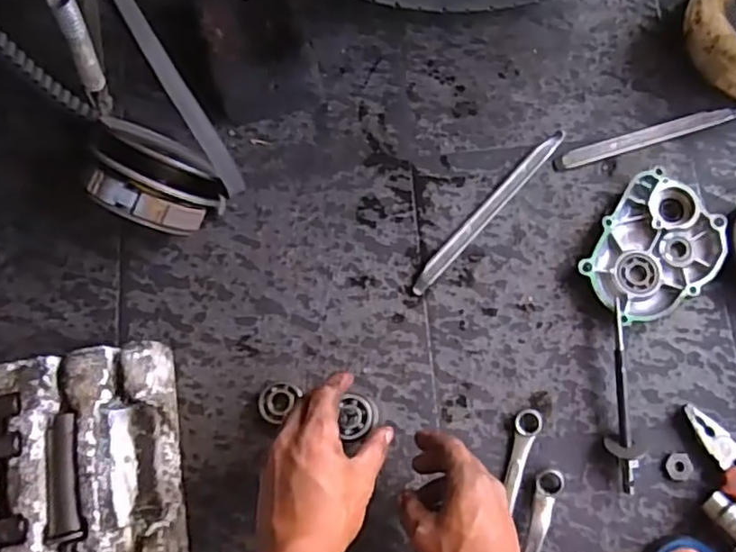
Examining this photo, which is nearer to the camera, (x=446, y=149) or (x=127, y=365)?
(x=127, y=365)

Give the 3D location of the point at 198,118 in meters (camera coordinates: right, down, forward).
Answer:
(-0.132, -0.127, 0.530)

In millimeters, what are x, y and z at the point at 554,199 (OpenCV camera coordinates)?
(194, -79, 633)

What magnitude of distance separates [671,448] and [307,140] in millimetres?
473

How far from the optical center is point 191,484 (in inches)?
24.15

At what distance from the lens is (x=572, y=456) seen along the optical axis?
57.7 cm

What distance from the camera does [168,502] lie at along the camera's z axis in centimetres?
59.2

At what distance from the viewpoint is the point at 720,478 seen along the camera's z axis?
538 millimetres

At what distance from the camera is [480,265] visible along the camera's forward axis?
0.626m

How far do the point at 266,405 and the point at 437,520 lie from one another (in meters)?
0.214

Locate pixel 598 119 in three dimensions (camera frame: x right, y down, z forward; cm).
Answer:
(24.9, -16.9, 64.9)

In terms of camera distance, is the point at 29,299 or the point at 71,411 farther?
the point at 29,299

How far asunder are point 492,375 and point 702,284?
222mm

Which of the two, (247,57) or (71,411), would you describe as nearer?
(71,411)

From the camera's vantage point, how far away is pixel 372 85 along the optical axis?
2.247 feet

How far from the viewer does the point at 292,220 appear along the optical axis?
2.167 feet

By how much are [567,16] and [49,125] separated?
559 mm

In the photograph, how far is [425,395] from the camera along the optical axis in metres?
0.606

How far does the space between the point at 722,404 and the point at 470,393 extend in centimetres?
24.1

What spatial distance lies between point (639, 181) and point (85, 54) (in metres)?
0.523

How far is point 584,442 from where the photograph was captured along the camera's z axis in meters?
0.578
